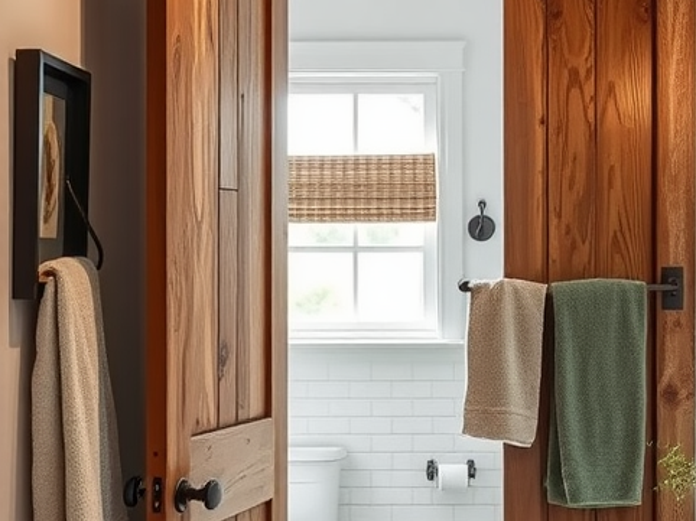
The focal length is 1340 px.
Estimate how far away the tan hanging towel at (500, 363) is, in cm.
316.6
